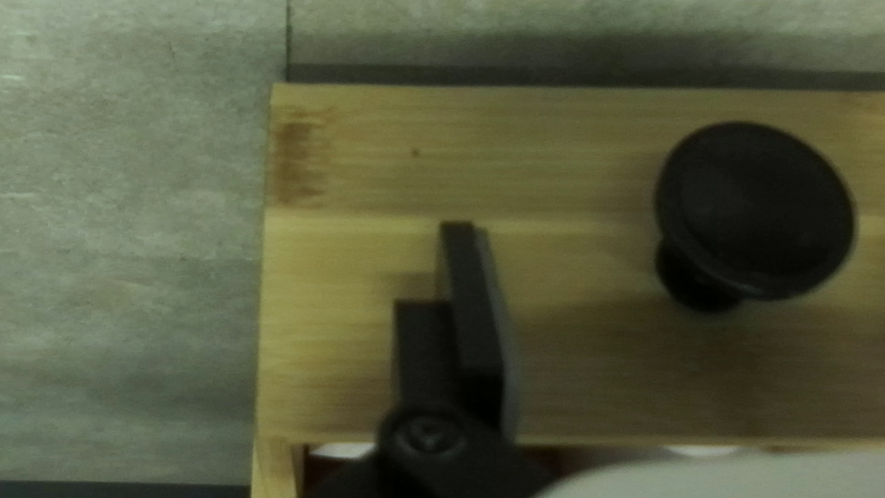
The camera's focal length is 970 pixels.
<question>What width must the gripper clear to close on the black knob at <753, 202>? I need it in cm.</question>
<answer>3.4 cm</answer>
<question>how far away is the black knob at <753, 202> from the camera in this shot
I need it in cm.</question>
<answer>16.3 cm</answer>
